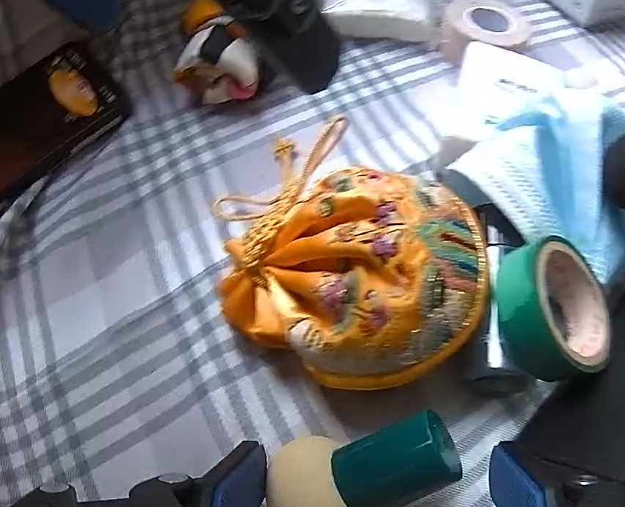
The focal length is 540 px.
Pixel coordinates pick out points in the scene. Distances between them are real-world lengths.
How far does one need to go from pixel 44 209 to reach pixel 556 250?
0.217 m

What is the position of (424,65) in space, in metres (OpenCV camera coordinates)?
(0.057, -0.103, 0.279)

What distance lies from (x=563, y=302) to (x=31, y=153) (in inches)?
9.64

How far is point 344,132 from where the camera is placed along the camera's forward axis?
0.251 metres

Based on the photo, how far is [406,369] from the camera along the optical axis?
0.530 ft

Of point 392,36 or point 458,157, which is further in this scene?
point 392,36

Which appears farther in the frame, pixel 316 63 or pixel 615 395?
pixel 615 395

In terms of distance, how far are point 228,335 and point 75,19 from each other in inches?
5.23

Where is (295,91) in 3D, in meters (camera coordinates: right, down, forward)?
(-0.010, -0.081, 0.267)

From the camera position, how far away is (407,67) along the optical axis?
27.7 cm

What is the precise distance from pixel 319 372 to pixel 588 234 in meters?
0.109

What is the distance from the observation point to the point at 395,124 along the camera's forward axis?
0.832ft

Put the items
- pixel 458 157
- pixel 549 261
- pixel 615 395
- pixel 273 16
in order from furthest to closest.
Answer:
pixel 458 157 → pixel 549 261 → pixel 615 395 → pixel 273 16

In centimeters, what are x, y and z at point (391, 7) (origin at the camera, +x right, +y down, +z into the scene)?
(3.9, -13.4, 27.4)

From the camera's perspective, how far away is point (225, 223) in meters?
0.224

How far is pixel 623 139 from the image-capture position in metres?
0.178

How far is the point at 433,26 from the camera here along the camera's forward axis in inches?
10.86

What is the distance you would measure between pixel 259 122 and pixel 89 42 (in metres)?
0.126

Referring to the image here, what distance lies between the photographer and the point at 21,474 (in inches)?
6.71

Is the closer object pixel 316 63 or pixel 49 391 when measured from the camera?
pixel 316 63

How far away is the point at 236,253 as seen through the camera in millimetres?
193

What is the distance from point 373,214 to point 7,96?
223mm

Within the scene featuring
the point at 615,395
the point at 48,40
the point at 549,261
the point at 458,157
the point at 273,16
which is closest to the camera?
the point at 273,16
